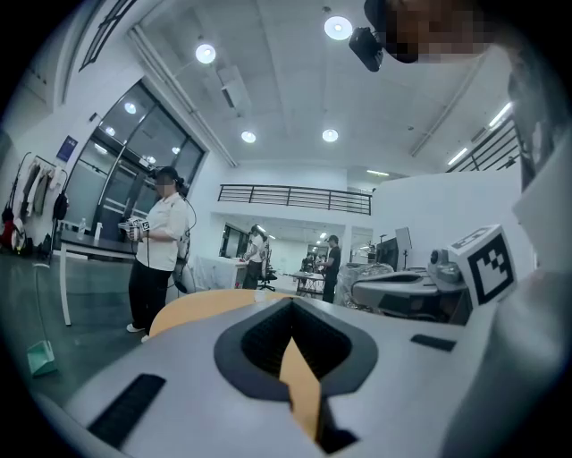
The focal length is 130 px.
<question>Is it more than 10 meters from the camera to the point at (290, 190)?
A. No
B. Yes</question>
<answer>A</answer>
<question>How far is it from the point at (284, 175) over to the point at (311, 193)?
A. 0.70 meters
B. 2.26 meters
C. 1.25 meters
D. 4.08 meters</question>
<answer>C</answer>
<question>For this image, determine the depth of the point at (216, 117).
A. 10.16 meters
B. 17.38 meters
C. 3.48 meters
D. 5.94 meters</question>
<answer>C</answer>
